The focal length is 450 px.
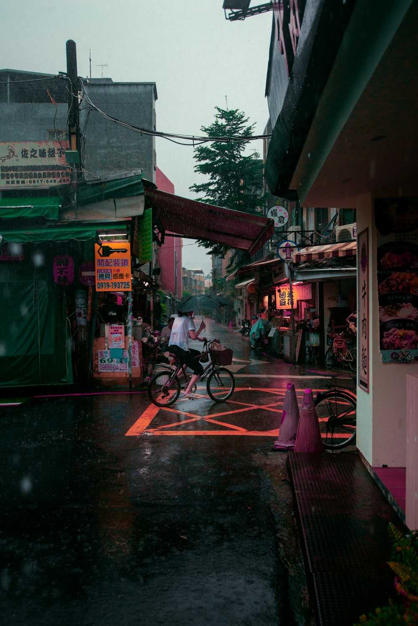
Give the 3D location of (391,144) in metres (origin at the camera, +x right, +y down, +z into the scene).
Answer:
(1.37, -1.26, 3.37)

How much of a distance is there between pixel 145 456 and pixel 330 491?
263 cm

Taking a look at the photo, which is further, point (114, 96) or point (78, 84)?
point (114, 96)

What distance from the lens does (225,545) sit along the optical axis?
365 cm

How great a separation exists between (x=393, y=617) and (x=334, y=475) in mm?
2693

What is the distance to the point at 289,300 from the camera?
17.6 m

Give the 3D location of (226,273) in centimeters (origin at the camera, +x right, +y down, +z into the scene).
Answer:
(218, -485, 5503)

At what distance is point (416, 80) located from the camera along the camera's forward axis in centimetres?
241

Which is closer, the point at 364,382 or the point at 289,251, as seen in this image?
the point at 364,382

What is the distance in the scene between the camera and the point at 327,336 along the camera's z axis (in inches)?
594

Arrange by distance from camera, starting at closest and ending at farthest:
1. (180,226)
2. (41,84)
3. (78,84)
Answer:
(78,84) < (180,226) < (41,84)

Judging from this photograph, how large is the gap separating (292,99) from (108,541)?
3.87 m

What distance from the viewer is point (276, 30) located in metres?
3.96

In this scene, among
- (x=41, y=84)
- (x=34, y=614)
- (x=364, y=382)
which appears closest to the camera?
(x=34, y=614)

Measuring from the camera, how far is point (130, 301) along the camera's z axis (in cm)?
1074

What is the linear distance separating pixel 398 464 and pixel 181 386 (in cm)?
599

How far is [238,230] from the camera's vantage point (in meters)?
12.8

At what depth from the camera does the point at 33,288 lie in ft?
34.9

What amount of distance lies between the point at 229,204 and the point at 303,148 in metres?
26.6

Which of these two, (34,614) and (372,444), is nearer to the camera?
(34,614)

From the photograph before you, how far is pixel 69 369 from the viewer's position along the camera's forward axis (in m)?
10.7

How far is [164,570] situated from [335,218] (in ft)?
48.5

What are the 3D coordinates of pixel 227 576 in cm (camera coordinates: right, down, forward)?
(13, 189, 321)
